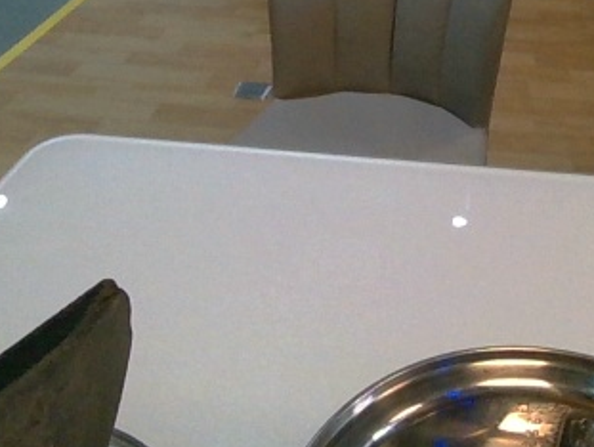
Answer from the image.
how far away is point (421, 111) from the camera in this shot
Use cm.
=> 149.4 cm
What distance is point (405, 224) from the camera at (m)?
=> 0.711 m
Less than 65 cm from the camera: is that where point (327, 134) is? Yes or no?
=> no
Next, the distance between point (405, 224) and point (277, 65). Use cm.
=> 84.2 cm
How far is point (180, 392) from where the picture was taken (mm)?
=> 555 mm
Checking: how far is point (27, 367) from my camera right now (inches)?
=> 3.3 in
